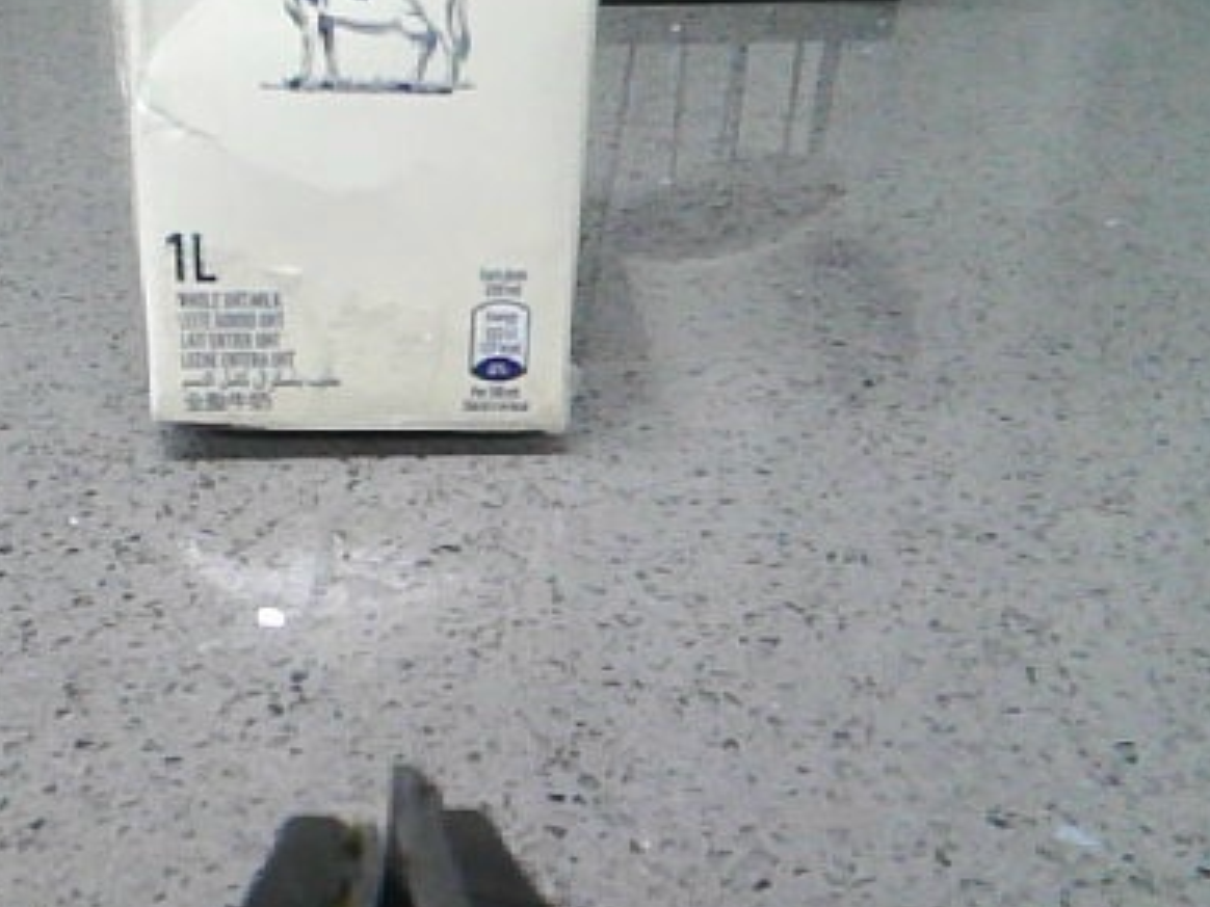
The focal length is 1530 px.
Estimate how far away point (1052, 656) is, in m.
0.226
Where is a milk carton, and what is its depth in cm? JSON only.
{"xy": [353, 54], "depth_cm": 24.0}
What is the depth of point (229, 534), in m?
0.255
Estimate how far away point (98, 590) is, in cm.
24.1
